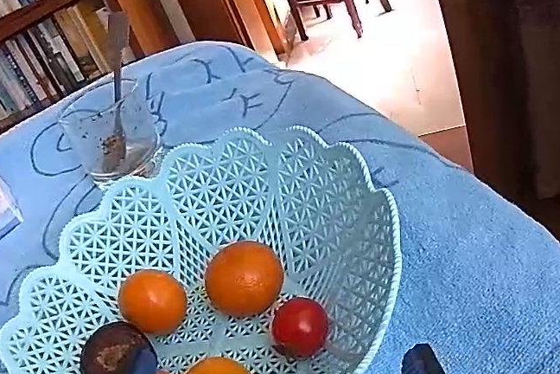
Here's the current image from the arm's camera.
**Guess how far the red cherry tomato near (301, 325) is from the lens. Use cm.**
23.1 centimetres

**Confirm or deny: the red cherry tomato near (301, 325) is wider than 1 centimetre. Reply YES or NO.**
YES

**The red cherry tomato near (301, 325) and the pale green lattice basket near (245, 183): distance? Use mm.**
105 millimetres

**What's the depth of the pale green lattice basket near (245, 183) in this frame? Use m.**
0.306 metres

